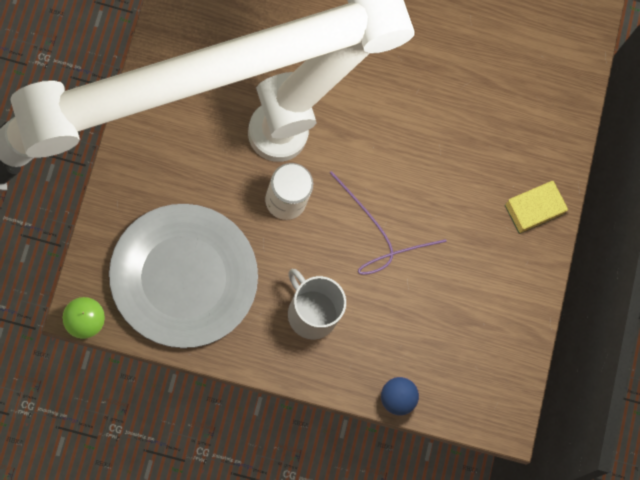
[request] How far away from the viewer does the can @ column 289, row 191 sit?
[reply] around 8.9ft
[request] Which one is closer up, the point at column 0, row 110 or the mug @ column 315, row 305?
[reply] the mug @ column 315, row 305
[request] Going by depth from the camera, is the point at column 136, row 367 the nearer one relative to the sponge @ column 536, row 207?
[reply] no
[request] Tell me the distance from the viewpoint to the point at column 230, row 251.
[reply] around 9.1ft
